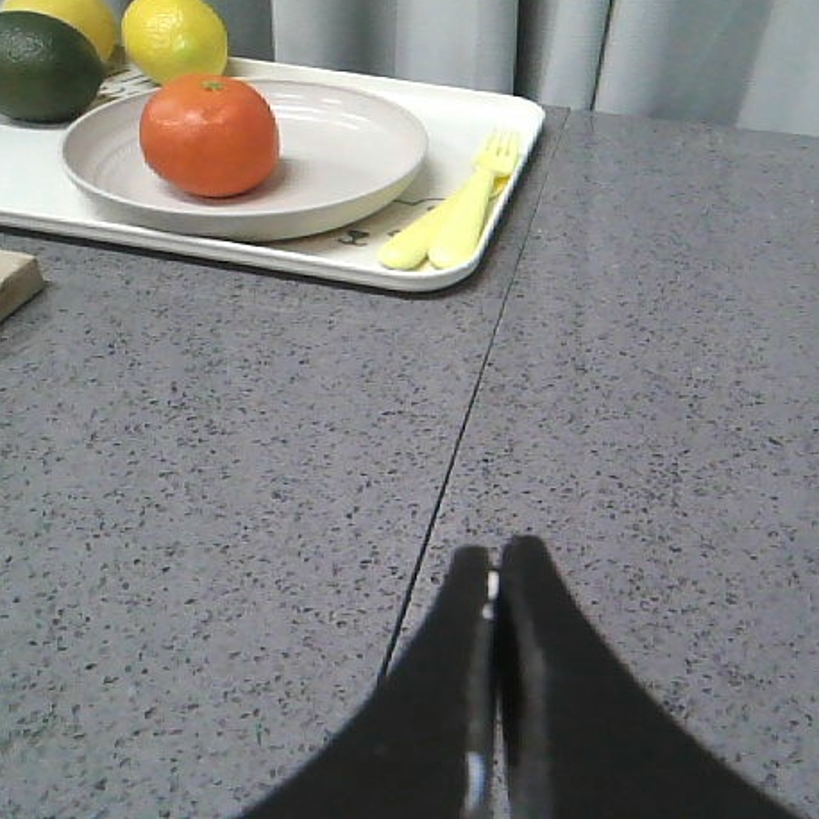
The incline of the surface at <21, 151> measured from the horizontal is 0°.
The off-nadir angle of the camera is 51°.
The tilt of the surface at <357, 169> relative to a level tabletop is 3°.
